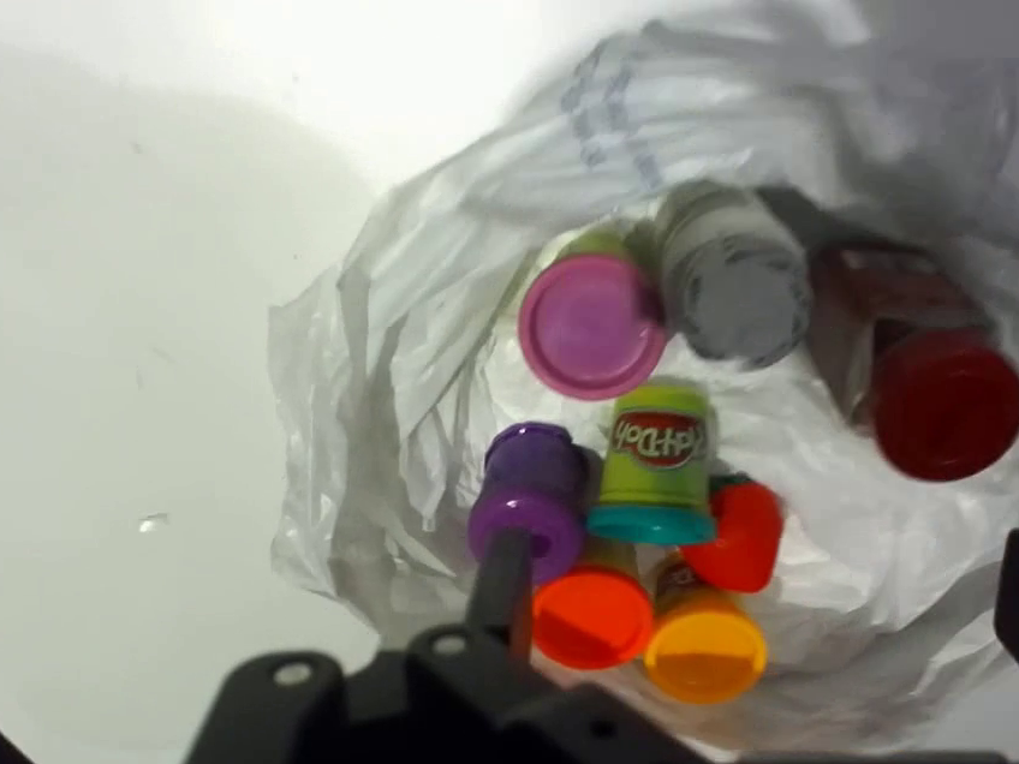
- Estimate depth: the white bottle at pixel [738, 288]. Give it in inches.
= 10.1
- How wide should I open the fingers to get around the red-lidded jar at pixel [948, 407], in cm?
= 5.1
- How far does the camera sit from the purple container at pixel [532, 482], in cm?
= 33.6
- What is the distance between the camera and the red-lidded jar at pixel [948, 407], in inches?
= 9.9
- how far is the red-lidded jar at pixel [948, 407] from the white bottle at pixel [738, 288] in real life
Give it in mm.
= 69
